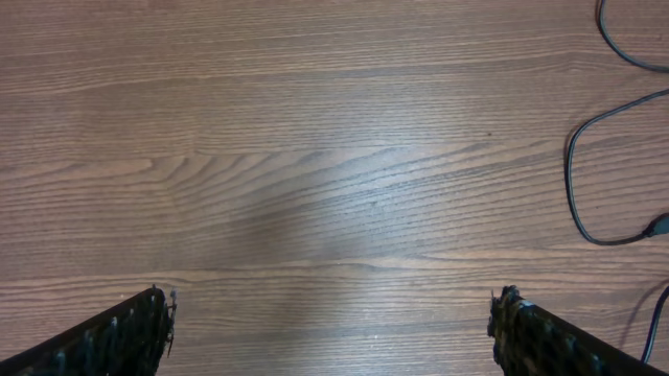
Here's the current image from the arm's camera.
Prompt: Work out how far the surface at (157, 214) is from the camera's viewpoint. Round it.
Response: 14 inches

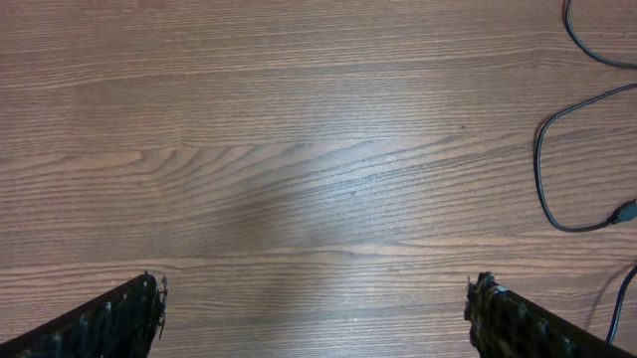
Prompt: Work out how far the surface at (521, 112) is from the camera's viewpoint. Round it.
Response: 15 inches

